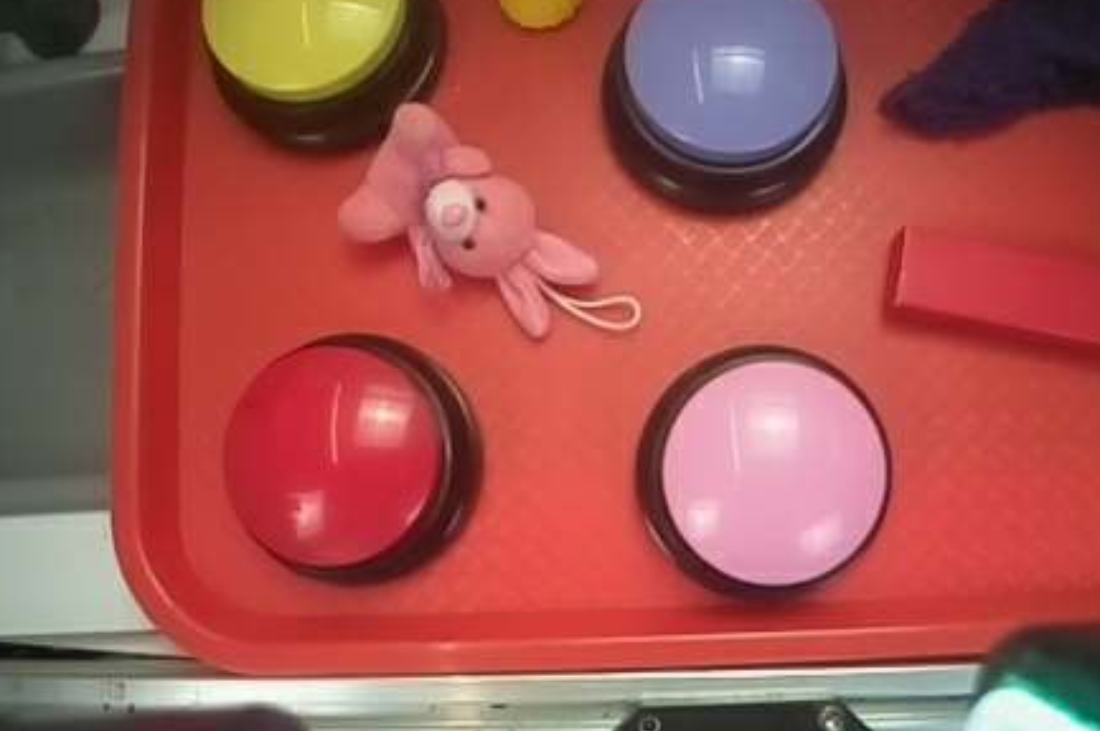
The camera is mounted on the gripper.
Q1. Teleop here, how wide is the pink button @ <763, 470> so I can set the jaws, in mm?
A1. 83mm.

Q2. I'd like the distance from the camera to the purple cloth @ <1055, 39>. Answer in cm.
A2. 30.0cm.

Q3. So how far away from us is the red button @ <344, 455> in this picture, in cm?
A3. 26.7cm.

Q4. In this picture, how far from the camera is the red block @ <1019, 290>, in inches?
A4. 11.7in.

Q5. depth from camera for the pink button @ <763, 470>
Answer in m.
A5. 0.273m.

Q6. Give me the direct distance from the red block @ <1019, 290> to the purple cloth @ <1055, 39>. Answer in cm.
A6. 9.7cm.

